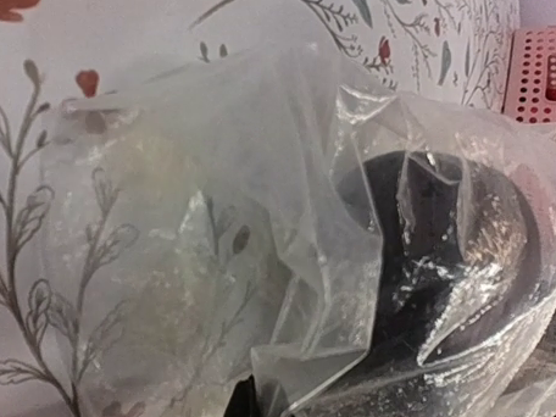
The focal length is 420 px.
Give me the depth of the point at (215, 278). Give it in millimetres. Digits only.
103
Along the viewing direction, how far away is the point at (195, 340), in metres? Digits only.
0.104
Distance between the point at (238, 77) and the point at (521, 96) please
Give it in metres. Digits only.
0.430
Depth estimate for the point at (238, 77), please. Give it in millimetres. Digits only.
100
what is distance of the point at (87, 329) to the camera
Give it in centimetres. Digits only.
8.0
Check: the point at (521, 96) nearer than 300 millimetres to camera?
no
